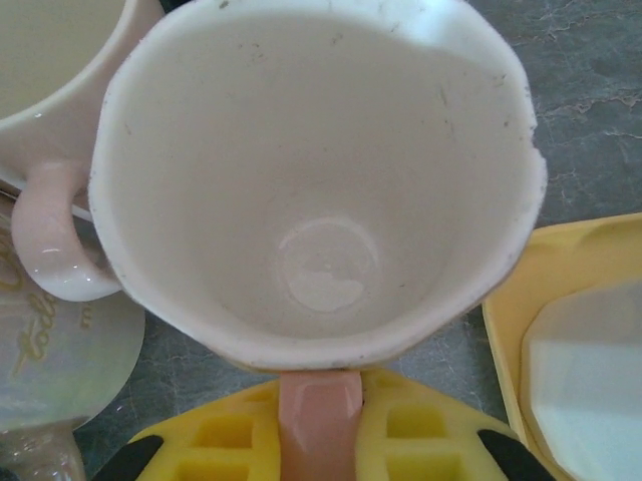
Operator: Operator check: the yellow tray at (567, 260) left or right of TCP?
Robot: right
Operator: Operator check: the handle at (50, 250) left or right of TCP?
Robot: left
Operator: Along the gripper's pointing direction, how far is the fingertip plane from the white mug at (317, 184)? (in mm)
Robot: approximately 58mm
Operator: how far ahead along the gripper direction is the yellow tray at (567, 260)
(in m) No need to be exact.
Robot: approximately 0.08m
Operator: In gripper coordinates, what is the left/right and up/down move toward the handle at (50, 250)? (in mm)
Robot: left 66mm, up 29mm
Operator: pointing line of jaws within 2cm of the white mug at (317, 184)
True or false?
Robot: false
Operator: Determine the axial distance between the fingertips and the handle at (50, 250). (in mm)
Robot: approximately 14mm
